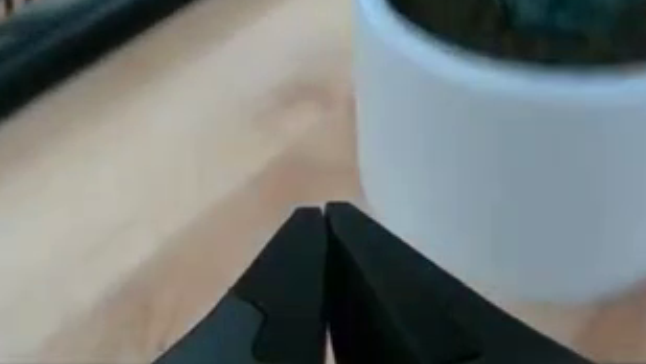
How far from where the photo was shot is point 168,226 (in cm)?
21.1

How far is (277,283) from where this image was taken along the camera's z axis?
0.078 metres

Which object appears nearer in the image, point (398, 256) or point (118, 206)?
point (398, 256)

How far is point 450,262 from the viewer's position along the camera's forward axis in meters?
0.190

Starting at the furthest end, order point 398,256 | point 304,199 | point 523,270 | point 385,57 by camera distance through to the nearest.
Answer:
point 304,199
point 523,270
point 385,57
point 398,256

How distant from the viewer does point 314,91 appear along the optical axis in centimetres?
25.0

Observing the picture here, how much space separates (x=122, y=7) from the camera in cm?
27.2

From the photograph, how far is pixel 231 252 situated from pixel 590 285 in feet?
0.321

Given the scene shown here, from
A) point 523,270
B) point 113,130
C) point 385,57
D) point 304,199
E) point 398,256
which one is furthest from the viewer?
point 113,130

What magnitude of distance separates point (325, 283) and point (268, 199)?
138mm

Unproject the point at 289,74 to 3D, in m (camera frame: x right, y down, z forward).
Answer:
(-0.013, -0.041, 0.257)

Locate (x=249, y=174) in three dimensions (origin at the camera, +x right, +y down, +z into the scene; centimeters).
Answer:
(-2.5, -0.3, 22.4)

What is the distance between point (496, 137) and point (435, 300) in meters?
0.082

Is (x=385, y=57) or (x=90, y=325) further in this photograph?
(x=90, y=325)

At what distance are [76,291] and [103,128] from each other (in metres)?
0.070

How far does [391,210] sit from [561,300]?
0.161ft

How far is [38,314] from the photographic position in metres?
0.193

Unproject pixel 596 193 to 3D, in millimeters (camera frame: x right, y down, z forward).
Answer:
(60, 2, 157)

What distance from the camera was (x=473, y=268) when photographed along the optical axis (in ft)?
0.611

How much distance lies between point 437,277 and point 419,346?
17 mm

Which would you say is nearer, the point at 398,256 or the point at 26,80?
the point at 398,256

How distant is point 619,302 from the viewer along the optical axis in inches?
7.32

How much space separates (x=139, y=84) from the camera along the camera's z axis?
259mm
